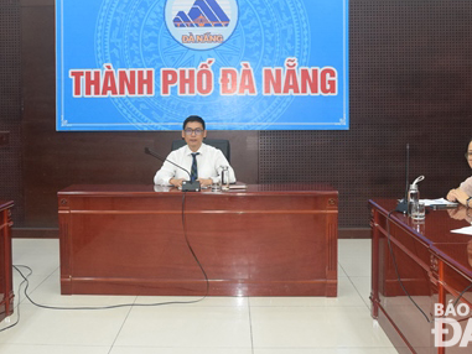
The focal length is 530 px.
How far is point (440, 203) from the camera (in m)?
2.982
